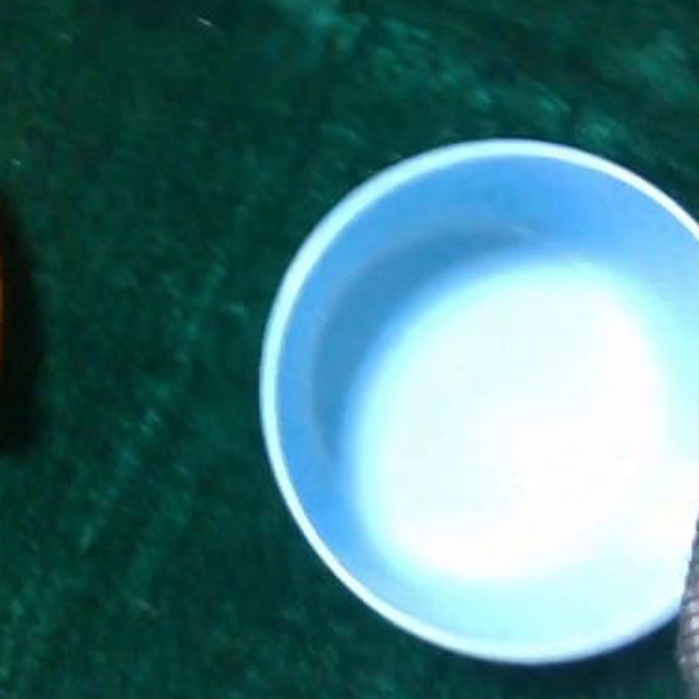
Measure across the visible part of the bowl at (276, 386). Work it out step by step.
Real size ≈ 11.4 cm
Edges: (369, 606), (654, 187)
Apparent size = √((654 − 369)² + (606 − 187)²) = 507 px
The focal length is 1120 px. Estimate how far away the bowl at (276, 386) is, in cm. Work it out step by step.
Distance from the camera = focal length × real size / apparent size = 1120 × 11.4 / 507 = 25.2 cm
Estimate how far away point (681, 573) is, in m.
0.257
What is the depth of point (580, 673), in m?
0.308
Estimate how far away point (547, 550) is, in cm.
29.9
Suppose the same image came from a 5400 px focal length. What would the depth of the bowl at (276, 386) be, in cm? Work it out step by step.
Distance from the camera = focal length × real size / apparent size = 5400 × 11.4 / 507 = 121.4 cm
